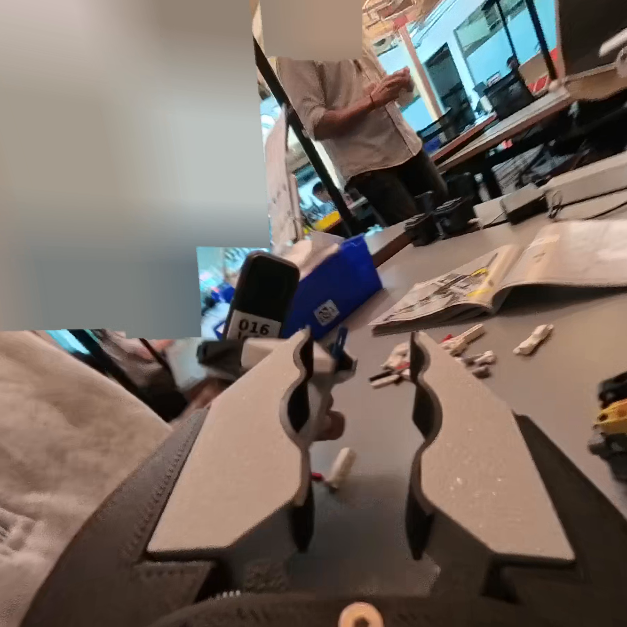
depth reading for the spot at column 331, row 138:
1843 mm
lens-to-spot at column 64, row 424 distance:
234 mm
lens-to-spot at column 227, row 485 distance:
73 mm
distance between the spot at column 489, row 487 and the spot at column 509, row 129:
2130 mm
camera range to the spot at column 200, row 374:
819 mm
